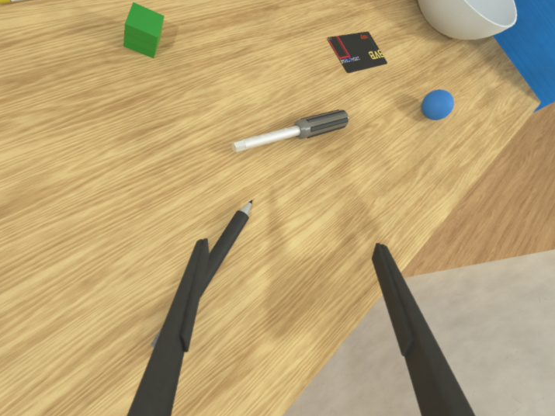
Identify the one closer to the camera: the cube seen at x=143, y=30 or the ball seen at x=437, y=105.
the cube
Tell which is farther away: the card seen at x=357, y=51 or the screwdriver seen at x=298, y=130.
the card
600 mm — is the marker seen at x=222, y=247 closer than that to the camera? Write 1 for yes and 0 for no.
1
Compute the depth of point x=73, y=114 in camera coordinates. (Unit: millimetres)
260 mm
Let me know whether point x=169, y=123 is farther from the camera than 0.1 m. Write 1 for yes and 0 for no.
1
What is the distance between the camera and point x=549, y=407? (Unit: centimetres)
48.0 cm
